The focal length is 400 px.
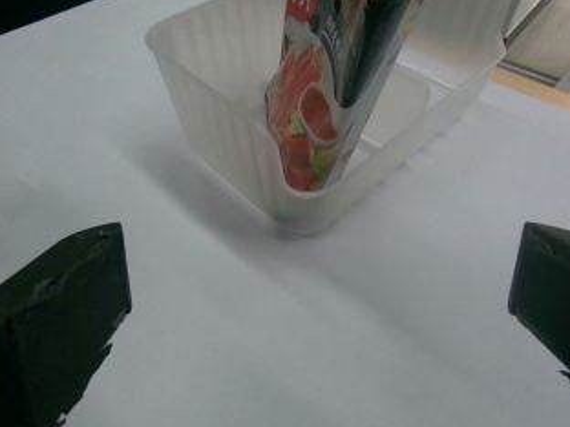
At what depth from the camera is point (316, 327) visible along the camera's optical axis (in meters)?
0.22

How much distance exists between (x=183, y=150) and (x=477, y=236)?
215mm

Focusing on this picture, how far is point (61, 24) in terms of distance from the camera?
0.43m

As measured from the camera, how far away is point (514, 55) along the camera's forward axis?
151.2 centimetres

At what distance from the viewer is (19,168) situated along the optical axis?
0.29m

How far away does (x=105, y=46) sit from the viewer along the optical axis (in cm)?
40.0

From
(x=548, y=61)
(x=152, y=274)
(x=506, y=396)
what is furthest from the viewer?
(x=548, y=61)

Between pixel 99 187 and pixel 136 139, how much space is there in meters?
0.05

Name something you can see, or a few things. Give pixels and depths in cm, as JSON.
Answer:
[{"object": "translucent plastic tub", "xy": [216, 123], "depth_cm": 22.3}]

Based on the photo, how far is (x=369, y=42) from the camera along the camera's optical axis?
0.497ft

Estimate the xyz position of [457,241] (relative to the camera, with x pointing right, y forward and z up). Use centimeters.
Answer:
(10.8, 24.8, -1.8)

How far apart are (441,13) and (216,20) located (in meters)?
0.19

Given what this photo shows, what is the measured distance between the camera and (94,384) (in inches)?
7.85

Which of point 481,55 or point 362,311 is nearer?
point 362,311

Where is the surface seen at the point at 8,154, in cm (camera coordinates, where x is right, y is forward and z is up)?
(-21.2, 30.2, 4.5)

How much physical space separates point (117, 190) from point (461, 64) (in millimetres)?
293

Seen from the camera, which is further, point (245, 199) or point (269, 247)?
point (245, 199)

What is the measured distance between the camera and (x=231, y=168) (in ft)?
0.83
